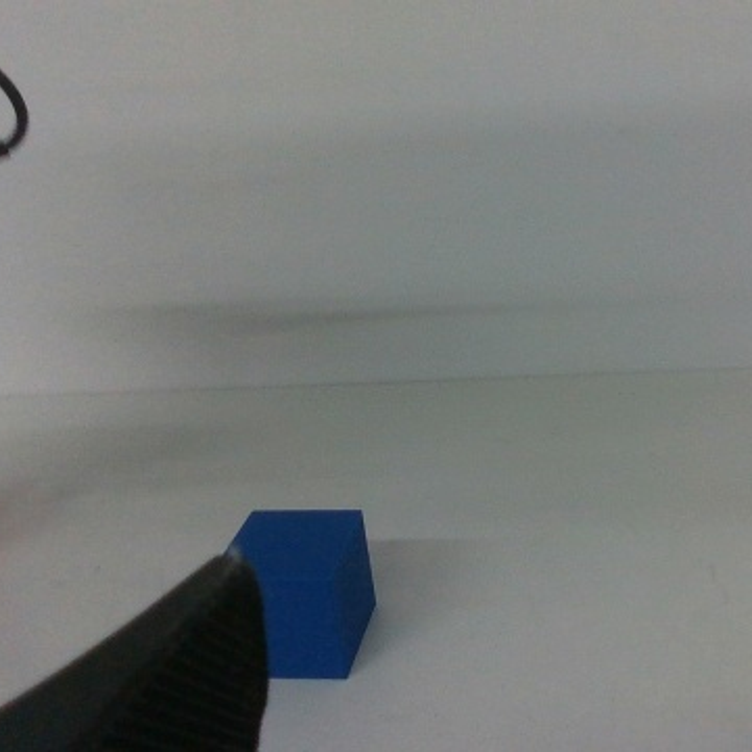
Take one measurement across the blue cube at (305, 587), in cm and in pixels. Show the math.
True size ≈ 7.1 cm
Endpoints: (294, 510), (319, 677)
Size in pixels = √((319 - 294)² + (677 - 510)²) = 169 px
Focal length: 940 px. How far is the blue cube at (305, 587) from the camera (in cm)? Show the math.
Distance = focal length · true size / size in pixels = 940 · 7.1 / 169 = 39.5 cm
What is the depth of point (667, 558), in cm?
45.1
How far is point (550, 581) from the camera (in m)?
0.441
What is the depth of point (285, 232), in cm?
62.7
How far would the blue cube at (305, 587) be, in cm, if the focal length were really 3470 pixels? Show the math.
Distance = focal length · true size / size in pixels = 3470 · 7.1 / 169 = 145.8 cm
